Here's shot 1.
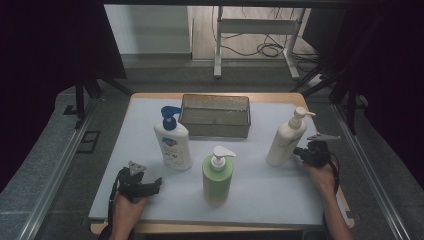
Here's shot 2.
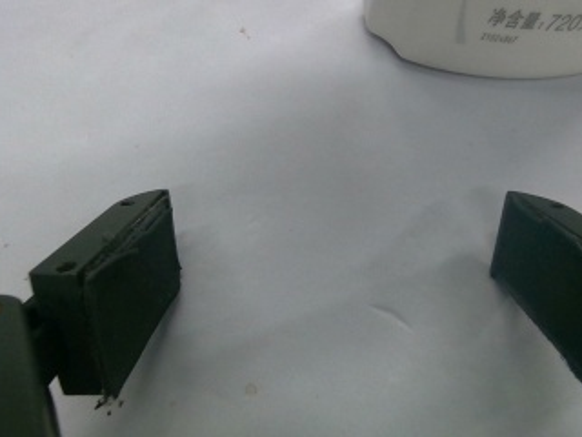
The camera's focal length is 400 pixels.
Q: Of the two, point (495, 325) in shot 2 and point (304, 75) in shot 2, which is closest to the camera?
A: point (495, 325) in shot 2
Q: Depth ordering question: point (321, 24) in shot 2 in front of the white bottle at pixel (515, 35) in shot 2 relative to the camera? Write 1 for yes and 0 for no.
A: 0
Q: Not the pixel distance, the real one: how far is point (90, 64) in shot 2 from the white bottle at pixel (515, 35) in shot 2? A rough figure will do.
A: approx. 170mm
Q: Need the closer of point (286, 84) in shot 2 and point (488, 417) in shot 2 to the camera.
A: point (488, 417) in shot 2
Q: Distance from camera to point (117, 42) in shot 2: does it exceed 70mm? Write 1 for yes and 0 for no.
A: 1
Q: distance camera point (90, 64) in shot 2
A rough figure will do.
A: approx. 170mm
